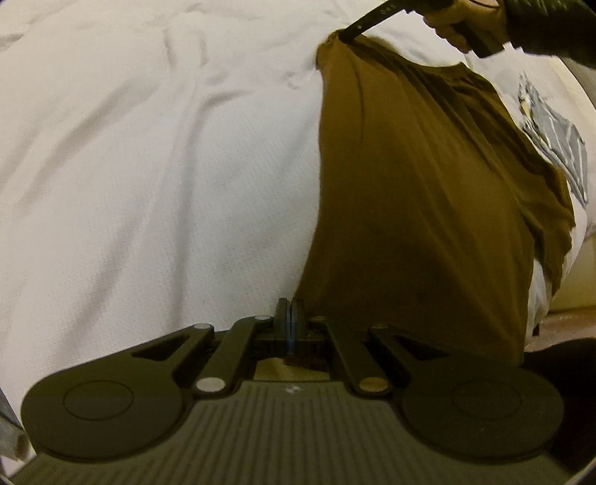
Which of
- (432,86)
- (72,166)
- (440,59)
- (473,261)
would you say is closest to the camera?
(72,166)

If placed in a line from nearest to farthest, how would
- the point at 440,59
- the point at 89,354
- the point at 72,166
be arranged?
1. the point at 89,354
2. the point at 72,166
3. the point at 440,59

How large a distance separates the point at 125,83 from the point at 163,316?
0.212 meters

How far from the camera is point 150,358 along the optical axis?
7.3cm

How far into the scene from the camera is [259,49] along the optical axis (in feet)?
0.854

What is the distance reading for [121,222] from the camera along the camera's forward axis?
0.533 ft

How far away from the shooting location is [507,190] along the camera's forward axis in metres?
0.276

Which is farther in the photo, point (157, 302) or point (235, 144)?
point (235, 144)

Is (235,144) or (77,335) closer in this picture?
(77,335)

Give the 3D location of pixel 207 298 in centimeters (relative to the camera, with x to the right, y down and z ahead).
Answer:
(-5.3, 3.6, 16.6)

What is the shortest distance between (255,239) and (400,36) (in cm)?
45.9

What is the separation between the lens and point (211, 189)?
0.626 ft

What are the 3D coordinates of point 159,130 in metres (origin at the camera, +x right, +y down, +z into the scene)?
(-0.107, -0.088, 0.194)

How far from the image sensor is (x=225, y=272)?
6.86 inches

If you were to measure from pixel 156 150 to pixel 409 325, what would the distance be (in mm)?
227

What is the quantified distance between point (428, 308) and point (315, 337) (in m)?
0.127

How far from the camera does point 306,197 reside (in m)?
0.208

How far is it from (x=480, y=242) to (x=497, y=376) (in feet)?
0.699

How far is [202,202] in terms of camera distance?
0.185 meters

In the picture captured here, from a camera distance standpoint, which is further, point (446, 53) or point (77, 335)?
point (446, 53)

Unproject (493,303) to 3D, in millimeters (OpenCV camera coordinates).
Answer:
(188, 59, 208)

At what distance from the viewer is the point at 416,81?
0.290m

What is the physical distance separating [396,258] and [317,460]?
164 mm
